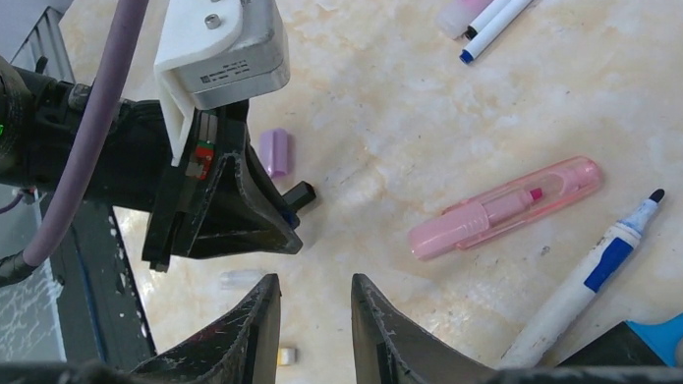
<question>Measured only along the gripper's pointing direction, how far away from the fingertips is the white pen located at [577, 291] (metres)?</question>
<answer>approximately 0.029 metres</answer>
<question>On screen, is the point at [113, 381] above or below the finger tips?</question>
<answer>below</answer>
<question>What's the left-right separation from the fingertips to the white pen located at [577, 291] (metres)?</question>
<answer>right by 0.128 metres</answer>
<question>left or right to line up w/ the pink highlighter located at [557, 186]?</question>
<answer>right</answer>
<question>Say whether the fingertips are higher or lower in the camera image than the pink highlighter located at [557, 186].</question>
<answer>lower</answer>
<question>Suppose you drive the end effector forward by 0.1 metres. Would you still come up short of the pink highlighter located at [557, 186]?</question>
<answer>no</answer>
